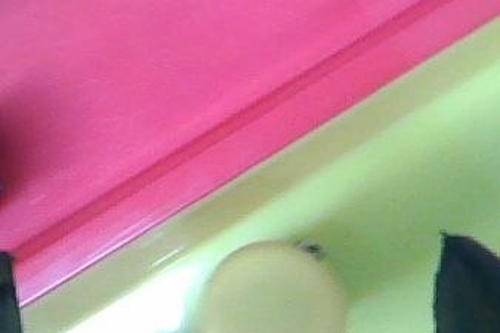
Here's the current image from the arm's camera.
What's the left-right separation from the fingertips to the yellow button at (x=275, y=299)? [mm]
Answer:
11 millimeters right
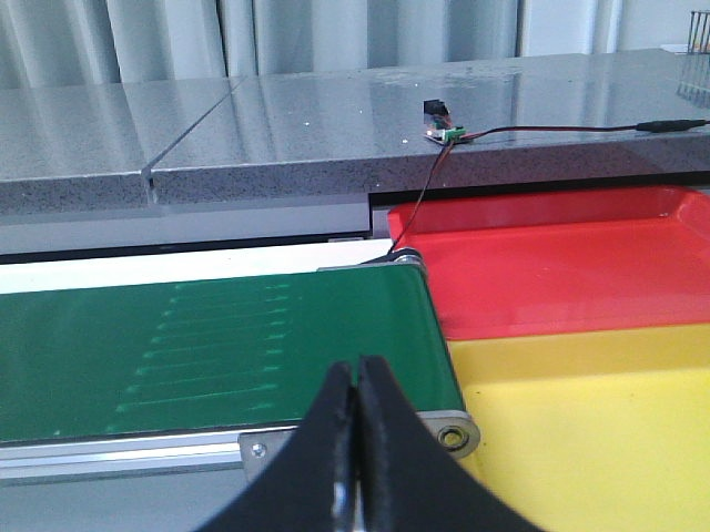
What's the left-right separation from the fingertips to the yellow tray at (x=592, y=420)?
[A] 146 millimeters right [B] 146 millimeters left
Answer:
A
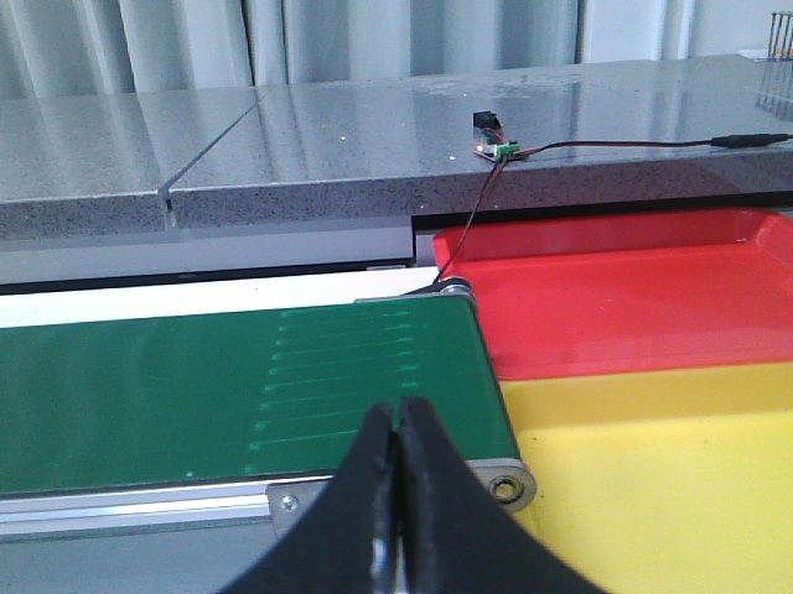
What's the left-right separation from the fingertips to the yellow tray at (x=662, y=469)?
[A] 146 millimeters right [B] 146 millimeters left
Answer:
A
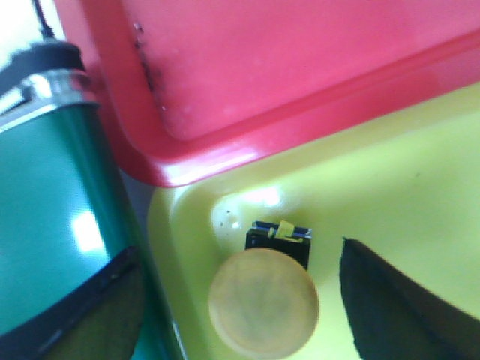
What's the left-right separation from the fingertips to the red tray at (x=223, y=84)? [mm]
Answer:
11 millimeters left
